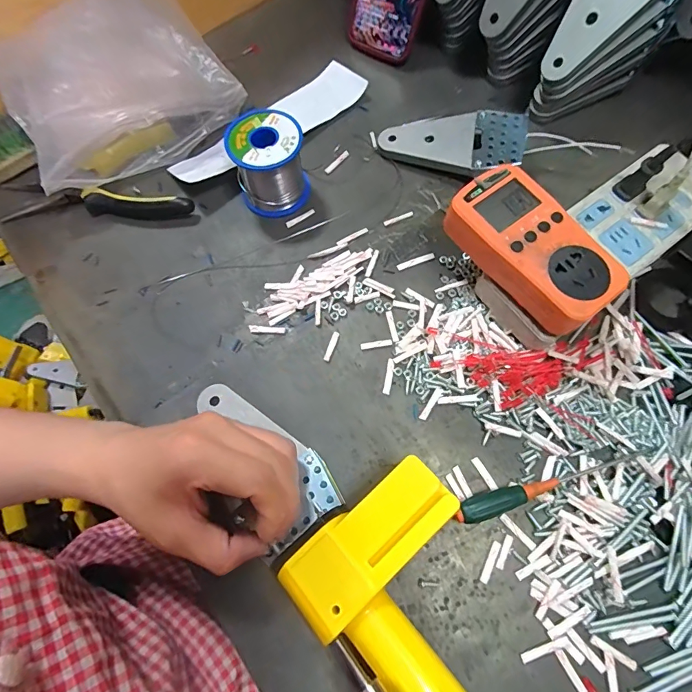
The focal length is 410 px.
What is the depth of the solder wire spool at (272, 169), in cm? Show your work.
Edges: (267, 108), (267, 218)
Physical size parallel to the image plane: about 10.1 cm
Size in the image = 218 - 108 = 110 px
Depth = focal length * physical size / size in the image = 410 * 10.1 / 110 = 37.6 cm
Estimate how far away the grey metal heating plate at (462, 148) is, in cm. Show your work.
Edges: (377, 148), (528, 125)
Physical size parallel to the image plane: about 14.8 cm
Size in the image = sqrt((528 - 377)^2 + (148 - 125)^2) = 153 px
Depth = focal length * physical size / size in the image = 410 * 14.8 / 153 = 39.7 cm
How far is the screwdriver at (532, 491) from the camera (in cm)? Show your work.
Edges: (454, 515), (642, 453)
Physical size parallel to the image plane: about 14.1 cm
Size in the image = sqrt((642 - 454)^2 + (515 - 453)^2) = 198 px
Depth = focal length * physical size / size in the image = 410 * 14.1 / 198 = 29.2 cm
